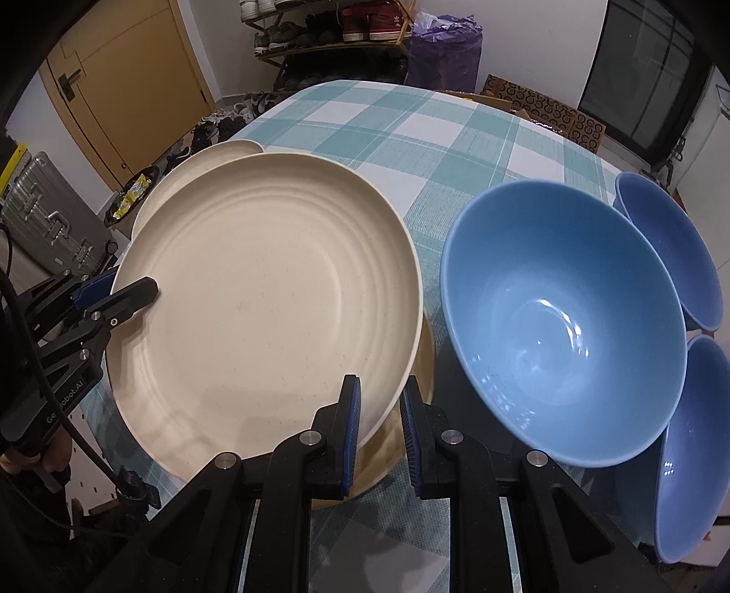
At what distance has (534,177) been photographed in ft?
0.871

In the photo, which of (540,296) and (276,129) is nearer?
(540,296)

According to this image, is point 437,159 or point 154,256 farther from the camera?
point 437,159

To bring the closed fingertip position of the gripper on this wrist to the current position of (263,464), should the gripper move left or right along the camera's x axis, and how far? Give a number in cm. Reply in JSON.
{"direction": "left", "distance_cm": 3.4}

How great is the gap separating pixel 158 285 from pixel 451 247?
18.5 centimetres

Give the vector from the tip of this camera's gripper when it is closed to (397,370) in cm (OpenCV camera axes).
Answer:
(0.7, -1.2, -0.8)

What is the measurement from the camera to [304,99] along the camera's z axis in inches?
14.69

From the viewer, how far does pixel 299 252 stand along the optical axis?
0.156 meters

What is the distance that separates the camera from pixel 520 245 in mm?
172

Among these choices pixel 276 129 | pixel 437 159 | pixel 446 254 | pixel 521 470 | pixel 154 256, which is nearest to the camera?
pixel 521 470

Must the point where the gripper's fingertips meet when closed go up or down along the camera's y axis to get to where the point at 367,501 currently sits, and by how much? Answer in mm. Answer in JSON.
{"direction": "down", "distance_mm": 85}

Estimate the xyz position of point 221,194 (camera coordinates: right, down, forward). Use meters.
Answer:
(-0.105, -0.082, 0.154)

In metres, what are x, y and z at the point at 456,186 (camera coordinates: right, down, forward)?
(0.081, -0.133, 0.258)

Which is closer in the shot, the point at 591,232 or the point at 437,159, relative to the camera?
the point at 591,232

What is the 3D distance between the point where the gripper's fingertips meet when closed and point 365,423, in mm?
18

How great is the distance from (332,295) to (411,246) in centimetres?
5.1

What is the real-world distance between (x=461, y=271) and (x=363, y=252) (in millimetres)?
54

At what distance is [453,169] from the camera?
0.270 metres

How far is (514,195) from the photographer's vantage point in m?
0.145

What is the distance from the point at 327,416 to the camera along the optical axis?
0.297 ft

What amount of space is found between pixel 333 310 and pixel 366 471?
9.0cm

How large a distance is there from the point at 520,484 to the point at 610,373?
146mm

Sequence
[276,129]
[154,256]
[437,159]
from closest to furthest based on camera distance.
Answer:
[154,256]
[437,159]
[276,129]

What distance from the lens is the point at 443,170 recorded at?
26.9cm

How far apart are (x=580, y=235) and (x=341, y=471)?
0.663 feet

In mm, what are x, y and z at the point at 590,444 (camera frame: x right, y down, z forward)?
(106, 65, 99)

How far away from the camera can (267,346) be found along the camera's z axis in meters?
0.141
